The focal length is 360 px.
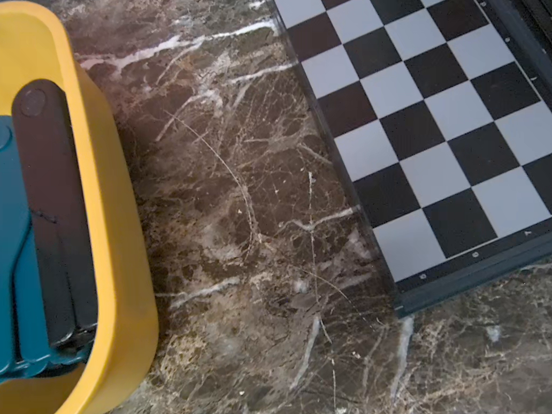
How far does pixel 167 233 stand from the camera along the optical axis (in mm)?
253

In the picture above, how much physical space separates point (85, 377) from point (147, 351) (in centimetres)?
4.6

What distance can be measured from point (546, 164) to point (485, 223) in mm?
44

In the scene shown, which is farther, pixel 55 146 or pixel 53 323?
pixel 55 146

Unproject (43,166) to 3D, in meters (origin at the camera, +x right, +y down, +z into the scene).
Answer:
(-0.125, -0.019, 0.209)

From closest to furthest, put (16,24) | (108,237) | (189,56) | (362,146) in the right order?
(108,237), (362,146), (16,24), (189,56)

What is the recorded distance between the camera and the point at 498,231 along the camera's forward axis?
17.0 centimetres

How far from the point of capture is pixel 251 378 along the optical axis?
206 mm

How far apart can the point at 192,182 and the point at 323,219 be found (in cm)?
9.8

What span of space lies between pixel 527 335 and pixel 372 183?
11.6 cm

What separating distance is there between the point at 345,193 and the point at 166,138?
0.140 metres

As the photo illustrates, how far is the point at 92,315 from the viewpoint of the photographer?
0.577ft

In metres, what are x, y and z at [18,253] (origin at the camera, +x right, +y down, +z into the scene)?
(-0.136, 0.025, 0.203)

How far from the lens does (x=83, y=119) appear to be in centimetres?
20.3

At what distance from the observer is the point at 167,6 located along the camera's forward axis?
33.1 cm

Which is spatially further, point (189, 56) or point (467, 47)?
point (189, 56)

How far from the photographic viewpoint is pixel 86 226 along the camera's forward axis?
194mm

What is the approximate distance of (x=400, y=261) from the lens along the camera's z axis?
17.5 centimetres

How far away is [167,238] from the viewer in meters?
0.252

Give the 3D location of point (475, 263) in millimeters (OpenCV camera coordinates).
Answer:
(97, 26, 165)

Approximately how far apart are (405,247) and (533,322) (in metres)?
0.087

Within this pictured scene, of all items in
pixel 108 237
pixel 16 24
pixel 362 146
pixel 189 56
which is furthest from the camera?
pixel 189 56

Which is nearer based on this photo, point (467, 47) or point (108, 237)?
point (108, 237)
